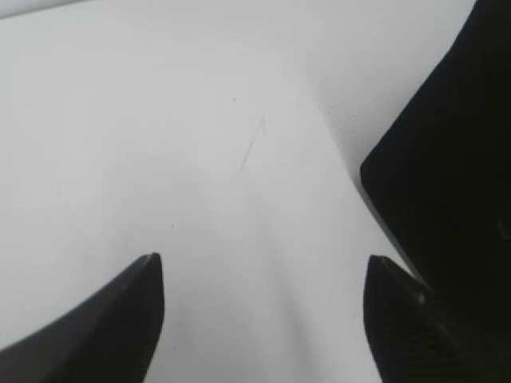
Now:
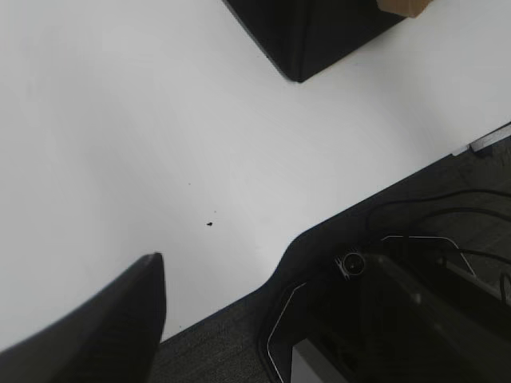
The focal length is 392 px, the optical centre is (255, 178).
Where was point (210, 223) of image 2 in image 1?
out of view
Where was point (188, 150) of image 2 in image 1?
out of view
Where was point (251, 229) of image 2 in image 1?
out of view
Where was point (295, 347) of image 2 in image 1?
out of view
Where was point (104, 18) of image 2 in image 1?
[219, 233]
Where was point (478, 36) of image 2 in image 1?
out of view
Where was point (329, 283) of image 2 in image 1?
out of view
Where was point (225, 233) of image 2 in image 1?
out of view
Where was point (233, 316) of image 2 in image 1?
out of view
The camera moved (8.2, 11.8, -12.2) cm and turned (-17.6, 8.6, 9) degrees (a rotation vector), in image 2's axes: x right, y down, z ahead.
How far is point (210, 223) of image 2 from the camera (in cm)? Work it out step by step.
Match in image 1: out of view, so can't triangulate
Depth by eye ≈ 35.2 cm
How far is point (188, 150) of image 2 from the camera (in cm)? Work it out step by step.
Match in image 1: out of view, so can't triangulate
Depth by eye ≈ 36.5 cm
